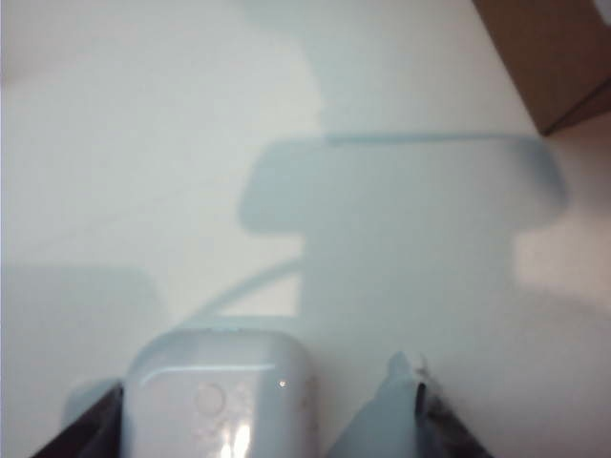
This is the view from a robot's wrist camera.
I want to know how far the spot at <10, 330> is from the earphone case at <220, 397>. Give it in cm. 6.6 cm
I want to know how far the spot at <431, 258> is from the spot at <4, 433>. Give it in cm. 11.7 cm
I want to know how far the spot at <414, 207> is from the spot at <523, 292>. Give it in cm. 3.4 cm
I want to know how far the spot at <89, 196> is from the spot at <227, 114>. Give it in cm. 4.3 cm
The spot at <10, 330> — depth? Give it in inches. 4.4 in
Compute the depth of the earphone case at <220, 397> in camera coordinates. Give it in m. 0.084 m
